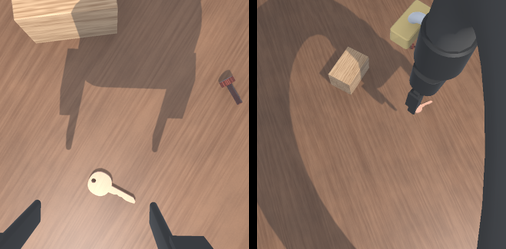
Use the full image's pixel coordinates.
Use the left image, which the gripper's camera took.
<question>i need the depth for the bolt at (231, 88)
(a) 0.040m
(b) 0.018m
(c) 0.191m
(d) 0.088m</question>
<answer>c</answer>
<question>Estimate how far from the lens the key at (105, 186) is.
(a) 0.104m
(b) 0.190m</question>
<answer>b</answer>
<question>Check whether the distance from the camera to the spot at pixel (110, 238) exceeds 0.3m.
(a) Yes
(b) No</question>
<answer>b</answer>
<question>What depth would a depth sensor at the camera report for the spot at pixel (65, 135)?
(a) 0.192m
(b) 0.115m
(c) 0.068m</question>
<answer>a</answer>
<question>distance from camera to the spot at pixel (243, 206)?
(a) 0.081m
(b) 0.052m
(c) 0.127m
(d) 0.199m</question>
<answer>d</answer>
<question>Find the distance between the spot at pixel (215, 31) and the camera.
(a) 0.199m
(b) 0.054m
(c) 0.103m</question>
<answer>a</answer>
